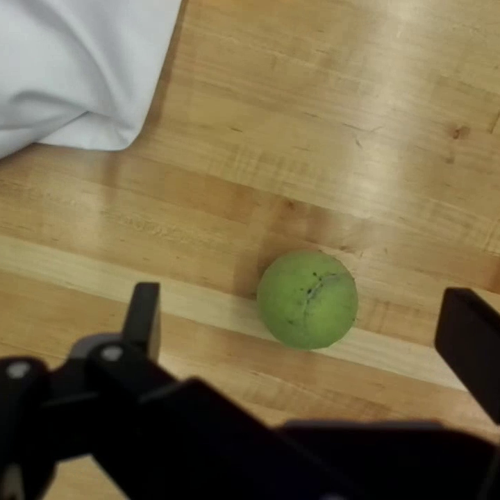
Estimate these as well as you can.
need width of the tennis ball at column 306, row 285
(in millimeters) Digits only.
62

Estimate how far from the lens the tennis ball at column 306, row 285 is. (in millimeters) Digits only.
311

